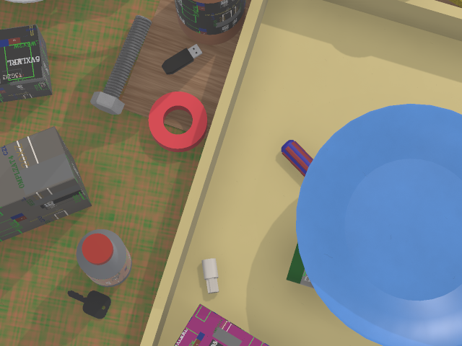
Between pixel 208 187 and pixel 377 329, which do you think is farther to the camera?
pixel 208 187

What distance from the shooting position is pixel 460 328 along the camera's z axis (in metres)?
1.418

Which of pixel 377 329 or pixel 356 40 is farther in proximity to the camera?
pixel 356 40

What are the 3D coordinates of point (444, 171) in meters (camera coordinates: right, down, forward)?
(0.221, -0.002, 1.461)

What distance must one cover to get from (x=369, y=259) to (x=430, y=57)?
0.835ft

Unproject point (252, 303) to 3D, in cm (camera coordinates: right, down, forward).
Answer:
(2.3, 13.9, 149.3)

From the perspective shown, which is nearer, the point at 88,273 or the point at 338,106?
the point at 88,273

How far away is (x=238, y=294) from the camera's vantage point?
4.903ft

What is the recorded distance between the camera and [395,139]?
145.3 cm

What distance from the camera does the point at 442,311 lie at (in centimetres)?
142.7

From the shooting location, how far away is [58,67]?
5.077ft

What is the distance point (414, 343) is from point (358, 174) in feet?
0.595

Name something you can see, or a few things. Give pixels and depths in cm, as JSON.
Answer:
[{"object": "bottle", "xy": [104, 257], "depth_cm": 138.2}]

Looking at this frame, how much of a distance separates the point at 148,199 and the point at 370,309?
0.275 metres

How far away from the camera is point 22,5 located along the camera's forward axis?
5.121 ft

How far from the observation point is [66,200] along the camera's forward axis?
4.716 feet

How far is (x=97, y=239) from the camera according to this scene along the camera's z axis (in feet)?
4.547

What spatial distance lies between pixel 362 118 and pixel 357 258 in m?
0.143
